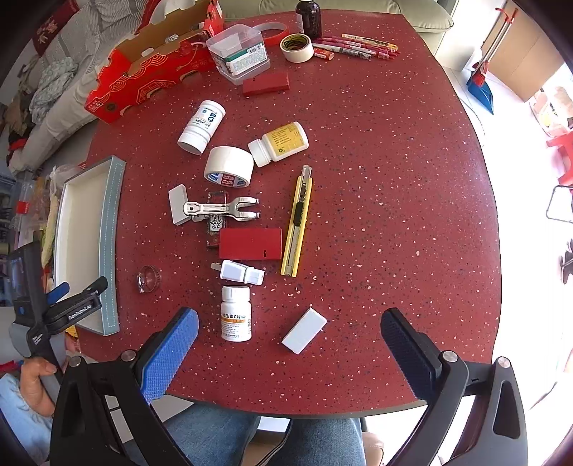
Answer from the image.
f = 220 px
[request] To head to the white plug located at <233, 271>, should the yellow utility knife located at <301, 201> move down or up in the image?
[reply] down
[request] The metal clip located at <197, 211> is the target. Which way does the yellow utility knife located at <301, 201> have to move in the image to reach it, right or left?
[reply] left
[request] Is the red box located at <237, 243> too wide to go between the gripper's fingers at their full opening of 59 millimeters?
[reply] nope
